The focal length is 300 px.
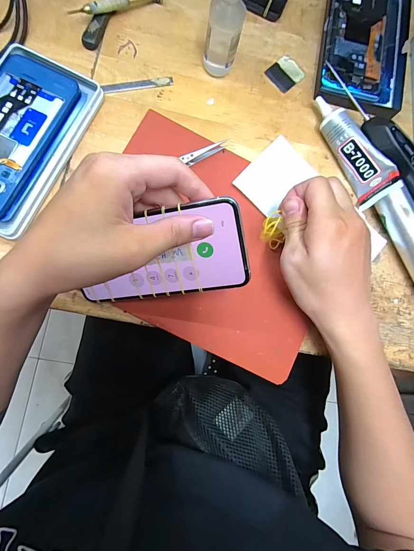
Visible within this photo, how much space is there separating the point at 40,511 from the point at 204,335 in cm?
21.1

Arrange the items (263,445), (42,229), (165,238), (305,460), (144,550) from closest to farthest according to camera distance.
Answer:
(42,229) < (165,238) < (144,550) < (263,445) < (305,460)

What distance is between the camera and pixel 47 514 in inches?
10.44

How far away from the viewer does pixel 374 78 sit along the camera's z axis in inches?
13.85

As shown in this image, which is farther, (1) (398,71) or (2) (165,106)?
(1) (398,71)

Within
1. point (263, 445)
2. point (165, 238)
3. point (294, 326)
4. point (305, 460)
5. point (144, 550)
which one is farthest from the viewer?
point (305, 460)

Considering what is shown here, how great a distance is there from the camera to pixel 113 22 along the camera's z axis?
333mm

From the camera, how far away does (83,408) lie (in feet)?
1.356

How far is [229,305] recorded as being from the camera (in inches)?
11.75

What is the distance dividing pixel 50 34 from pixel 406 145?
399mm

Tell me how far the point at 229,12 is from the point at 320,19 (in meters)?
0.168

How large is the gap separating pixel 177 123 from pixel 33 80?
0.485 ft

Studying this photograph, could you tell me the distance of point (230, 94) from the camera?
1.117 feet

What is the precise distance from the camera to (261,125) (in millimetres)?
340

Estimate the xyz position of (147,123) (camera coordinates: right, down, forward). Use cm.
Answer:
(-6.3, -16.1, 31.7)

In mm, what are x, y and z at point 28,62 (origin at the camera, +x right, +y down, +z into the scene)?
(-182, -217, 304)

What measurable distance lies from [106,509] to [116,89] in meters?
0.399

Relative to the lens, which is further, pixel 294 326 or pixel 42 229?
pixel 294 326

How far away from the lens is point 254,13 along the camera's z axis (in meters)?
0.354

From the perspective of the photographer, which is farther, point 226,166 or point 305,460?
point 305,460

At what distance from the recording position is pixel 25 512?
25.8cm

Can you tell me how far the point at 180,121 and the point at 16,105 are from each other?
0.161 m

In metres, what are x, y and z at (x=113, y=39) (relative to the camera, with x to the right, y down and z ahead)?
(-0.104, -0.261, 0.330)
